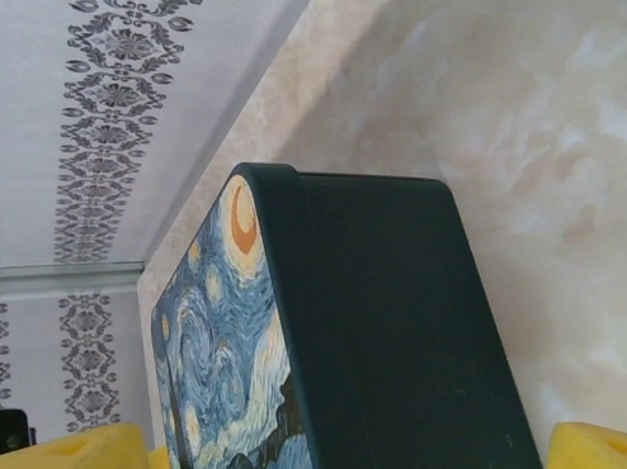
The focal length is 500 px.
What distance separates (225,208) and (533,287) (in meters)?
0.100

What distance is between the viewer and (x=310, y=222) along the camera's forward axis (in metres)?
0.147

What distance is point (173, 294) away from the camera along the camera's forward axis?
8.96 inches

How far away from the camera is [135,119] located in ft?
1.392

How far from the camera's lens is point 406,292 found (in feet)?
0.497

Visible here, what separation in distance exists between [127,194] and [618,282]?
520 millimetres

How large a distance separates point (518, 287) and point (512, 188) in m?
0.031

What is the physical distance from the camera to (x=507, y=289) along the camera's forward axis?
0.157 m

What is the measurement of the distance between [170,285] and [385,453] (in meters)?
0.139

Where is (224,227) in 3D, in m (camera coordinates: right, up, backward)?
(-0.029, 0.002, -0.165)

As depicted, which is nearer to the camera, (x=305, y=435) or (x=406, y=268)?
(x=305, y=435)

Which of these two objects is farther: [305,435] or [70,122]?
[70,122]

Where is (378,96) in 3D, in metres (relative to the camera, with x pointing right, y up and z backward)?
(0.028, 0.059, -0.216)

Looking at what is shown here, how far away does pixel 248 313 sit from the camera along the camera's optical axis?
0.150 metres

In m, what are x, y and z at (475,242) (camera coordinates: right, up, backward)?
(0.056, -0.003, -0.169)

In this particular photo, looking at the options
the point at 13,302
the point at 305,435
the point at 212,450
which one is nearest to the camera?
the point at 305,435

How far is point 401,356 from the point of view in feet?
0.462

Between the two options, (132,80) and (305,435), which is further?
(132,80)

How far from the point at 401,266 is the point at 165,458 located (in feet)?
0.835

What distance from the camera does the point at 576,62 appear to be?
135 mm

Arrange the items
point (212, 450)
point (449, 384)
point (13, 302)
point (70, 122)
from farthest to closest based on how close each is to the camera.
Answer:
point (13, 302) > point (70, 122) > point (212, 450) > point (449, 384)

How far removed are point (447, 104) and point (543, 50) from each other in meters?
0.041

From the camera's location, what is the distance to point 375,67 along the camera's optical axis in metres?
0.218
